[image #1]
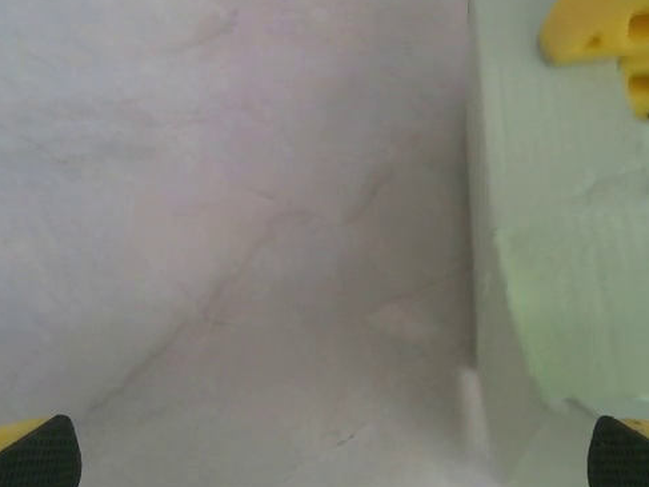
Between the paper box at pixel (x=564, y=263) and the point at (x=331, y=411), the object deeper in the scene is the point at (x=331, y=411).
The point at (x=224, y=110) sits 10.7 inches from the camera.
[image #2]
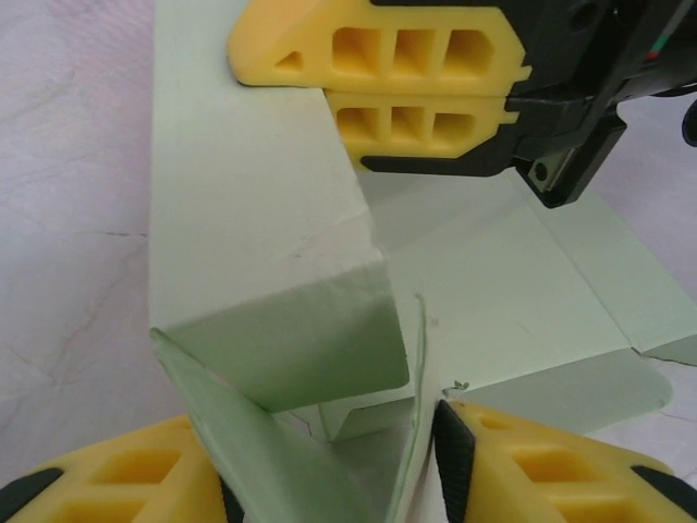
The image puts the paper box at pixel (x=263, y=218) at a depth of 2.9 inches.
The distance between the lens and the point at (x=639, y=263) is 8.6 inches.
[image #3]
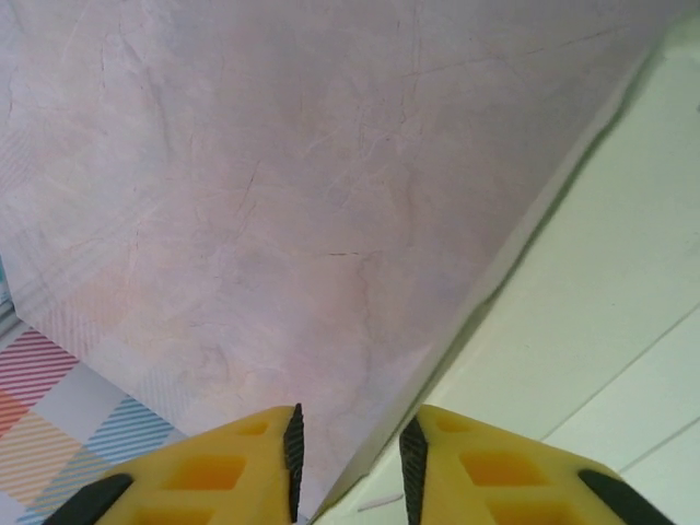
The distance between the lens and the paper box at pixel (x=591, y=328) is 6.5 inches.
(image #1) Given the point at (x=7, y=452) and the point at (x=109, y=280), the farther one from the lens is the point at (x=109, y=280).
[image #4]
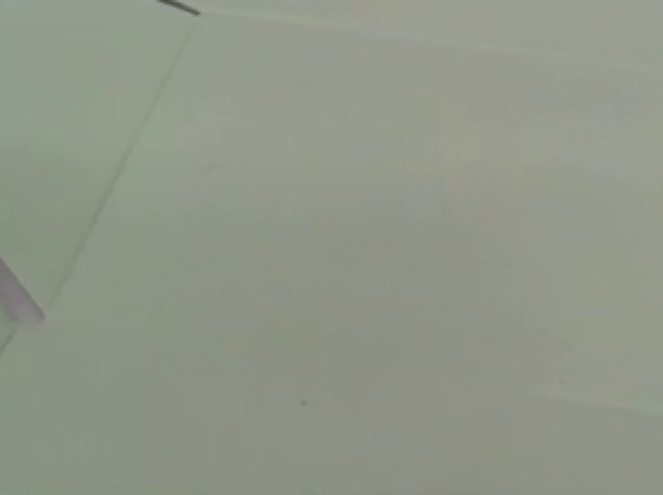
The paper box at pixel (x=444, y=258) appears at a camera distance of 7.7 inches.
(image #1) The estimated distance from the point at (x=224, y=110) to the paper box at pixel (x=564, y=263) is 7.7 inches.
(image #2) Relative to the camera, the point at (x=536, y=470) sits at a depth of 2.7 inches.
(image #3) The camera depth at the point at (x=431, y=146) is 6.5 inches.
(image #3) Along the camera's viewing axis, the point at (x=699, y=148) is 4.7 inches out.
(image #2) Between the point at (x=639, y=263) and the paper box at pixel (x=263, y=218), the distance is 8.8 inches.
